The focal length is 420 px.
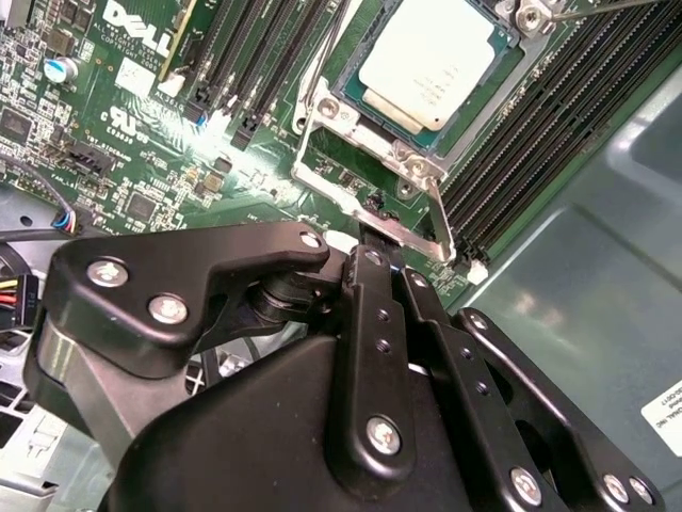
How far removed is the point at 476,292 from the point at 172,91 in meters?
0.17

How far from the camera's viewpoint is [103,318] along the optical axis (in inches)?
2.55

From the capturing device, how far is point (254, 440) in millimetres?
60

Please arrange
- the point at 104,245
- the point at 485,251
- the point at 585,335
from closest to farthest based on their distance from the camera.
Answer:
the point at 104,245, the point at 585,335, the point at 485,251

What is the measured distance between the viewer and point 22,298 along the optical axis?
0.18 metres

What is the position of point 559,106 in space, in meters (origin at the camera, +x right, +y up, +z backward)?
(0.094, 0.063, -0.179)

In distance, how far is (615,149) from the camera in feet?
0.61

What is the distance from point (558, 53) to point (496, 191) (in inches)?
2.40

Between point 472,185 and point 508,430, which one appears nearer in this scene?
point 508,430

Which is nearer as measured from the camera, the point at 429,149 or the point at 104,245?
the point at 104,245

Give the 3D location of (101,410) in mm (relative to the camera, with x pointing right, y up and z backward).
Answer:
(-37, -24, -64)

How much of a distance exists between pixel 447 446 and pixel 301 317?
51mm

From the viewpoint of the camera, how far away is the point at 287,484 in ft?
0.19

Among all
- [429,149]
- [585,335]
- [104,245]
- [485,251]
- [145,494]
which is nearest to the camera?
[145,494]

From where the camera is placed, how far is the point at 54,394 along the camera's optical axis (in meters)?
0.07

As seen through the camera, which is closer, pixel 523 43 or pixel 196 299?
pixel 196 299

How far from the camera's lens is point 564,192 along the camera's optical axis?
0.650ft

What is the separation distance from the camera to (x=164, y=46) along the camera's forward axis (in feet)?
0.54

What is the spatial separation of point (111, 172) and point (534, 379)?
18.6 cm

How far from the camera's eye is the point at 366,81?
6.52 inches

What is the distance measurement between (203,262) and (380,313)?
0.04 metres

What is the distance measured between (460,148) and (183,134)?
12.2cm

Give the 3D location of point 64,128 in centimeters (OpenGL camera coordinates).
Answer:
(-11.7, 5.3, -17.8)
